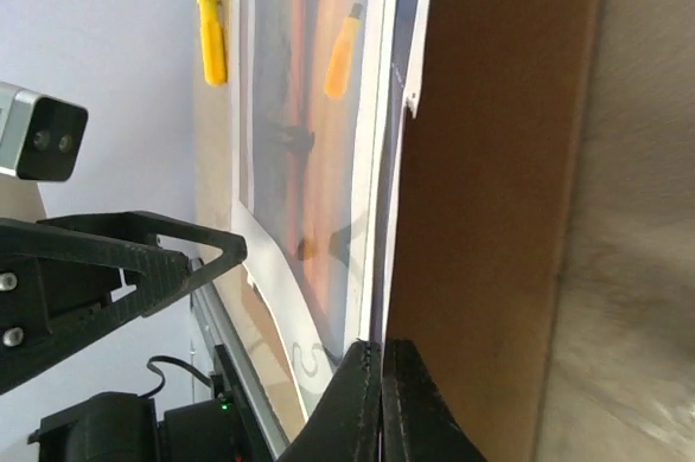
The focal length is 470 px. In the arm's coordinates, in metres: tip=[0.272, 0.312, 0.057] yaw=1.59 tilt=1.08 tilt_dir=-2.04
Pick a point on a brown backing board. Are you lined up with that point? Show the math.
Brown backing board: at (498, 160)
Going straight down, the gripper lands at: (533, 332)
Error right in the picture ~ -0.011 m
Error up in the picture ~ 0.045 m
Picture right, in the arm's axes = (cos(yaw), sin(yaw)) = (cos(1.59), sin(1.59)) = (-0.019, 1.000)
Picture up, in the arm's axes = (-sin(yaw), cos(yaw)) = (-1.000, -0.019)
Move = error right * picture right + error up * picture up = -0.011 * (-0.019, 1.000) + 0.045 * (-1.000, -0.019) = (-0.045, -0.012) m
Target = tip + move = (0.272, 0.312) + (-0.045, -0.012) = (0.227, 0.300) m
Distance to move = sqrt((-0.045)**2 + (-0.012)**2) = 0.047 m
Lined up (within 0.02 m)? 0.047 >= 0.02, so no
